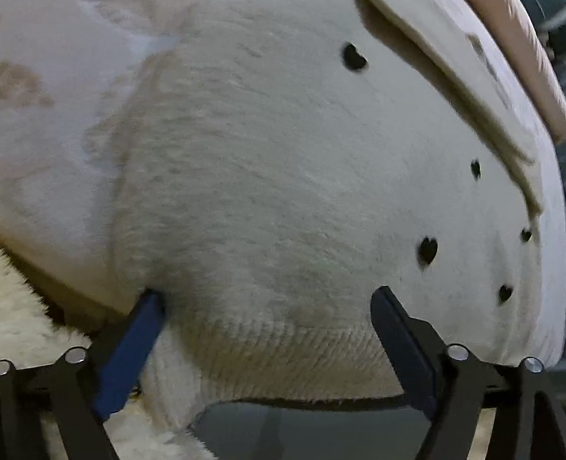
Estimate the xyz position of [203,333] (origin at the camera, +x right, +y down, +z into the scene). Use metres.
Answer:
(-0.029, 0.038, 0.101)

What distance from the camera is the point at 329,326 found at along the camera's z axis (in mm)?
116

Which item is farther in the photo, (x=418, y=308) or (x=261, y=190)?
(x=418, y=308)

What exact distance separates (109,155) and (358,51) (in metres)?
0.143

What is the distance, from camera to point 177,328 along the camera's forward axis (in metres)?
0.099

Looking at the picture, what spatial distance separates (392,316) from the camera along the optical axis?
0.304ft

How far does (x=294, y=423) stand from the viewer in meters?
0.125

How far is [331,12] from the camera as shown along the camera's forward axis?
0.140 meters

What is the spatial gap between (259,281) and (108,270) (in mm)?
55

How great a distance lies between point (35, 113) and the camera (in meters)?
0.073

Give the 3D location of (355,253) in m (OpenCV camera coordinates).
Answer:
(0.031, 0.010, 0.124)

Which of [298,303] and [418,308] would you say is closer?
[298,303]

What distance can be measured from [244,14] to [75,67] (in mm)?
81

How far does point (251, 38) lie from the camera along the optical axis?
0.370ft

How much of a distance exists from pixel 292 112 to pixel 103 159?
3.03 inches

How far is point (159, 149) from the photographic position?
0.316 feet

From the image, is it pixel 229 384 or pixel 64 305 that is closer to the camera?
pixel 64 305
